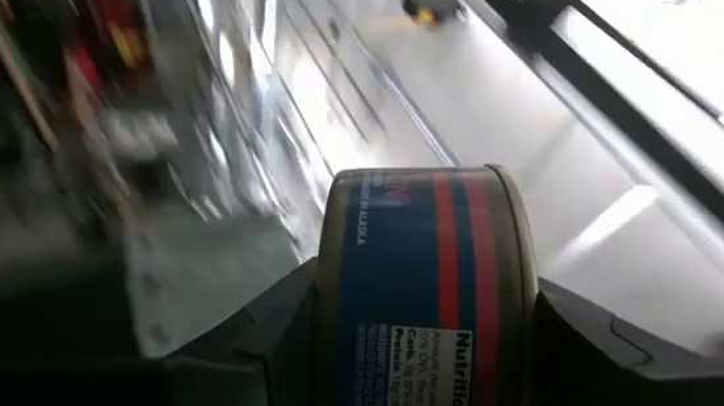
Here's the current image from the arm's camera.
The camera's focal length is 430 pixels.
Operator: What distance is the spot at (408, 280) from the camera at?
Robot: About 88 millimeters from the camera.
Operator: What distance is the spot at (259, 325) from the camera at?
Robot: About 68 millimeters from the camera.
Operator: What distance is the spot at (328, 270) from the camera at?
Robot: About 93 millimeters from the camera.
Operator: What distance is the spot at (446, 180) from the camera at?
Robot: About 107 millimeters from the camera.
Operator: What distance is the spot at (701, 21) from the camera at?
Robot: About 679 millimeters from the camera.
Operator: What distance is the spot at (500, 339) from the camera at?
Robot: About 85 millimeters from the camera.
